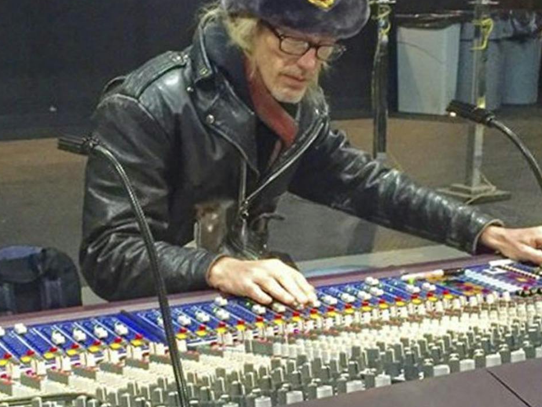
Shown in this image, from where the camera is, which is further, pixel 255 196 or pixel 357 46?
pixel 357 46

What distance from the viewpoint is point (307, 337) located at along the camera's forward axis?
150 cm

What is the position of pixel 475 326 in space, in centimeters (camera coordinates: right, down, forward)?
(28, 17, 152)

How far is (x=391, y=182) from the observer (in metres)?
2.34

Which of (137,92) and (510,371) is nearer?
(510,371)

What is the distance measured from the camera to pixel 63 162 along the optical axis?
21.0ft

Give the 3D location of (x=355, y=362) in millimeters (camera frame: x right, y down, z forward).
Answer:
(102, 192, 1364)

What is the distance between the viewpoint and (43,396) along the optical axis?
1239 millimetres

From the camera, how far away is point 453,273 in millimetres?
1861

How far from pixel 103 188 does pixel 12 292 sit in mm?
417

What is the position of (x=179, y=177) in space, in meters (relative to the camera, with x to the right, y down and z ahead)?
(-0.18, -0.05, 2.24)

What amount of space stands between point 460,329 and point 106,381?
0.48 meters

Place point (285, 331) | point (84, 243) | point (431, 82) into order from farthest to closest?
point (431, 82) → point (84, 243) → point (285, 331)

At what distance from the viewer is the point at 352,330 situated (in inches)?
60.3

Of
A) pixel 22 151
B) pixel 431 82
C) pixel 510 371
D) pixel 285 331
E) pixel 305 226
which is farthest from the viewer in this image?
pixel 431 82

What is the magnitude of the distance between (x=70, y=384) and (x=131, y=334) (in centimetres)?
22

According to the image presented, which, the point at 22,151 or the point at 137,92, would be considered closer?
the point at 137,92

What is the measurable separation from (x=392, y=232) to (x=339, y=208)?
2561 millimetres

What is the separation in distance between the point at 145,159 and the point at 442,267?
597 millimetres

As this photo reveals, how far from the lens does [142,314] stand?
5.39 feet

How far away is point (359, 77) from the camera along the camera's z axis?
872 centimetres

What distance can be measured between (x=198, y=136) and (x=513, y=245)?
633 millimetres

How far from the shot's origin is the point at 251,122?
2193 millimetres
